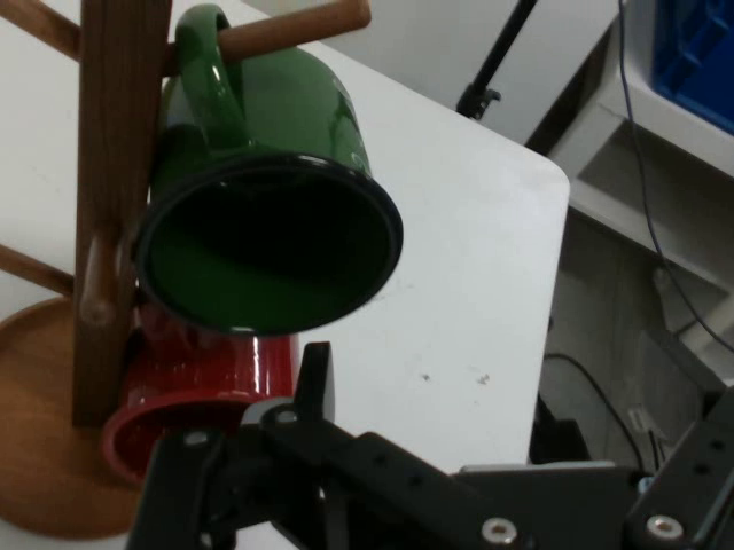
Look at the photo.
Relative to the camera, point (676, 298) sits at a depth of 1.359 metres.
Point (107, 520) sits 0.367 metres from the camera.
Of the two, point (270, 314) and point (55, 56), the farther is point (55, 56).
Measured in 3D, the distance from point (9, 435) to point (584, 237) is 1.278 metres.
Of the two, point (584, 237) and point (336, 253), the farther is point (584, 237).
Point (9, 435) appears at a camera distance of 0.374 metres.
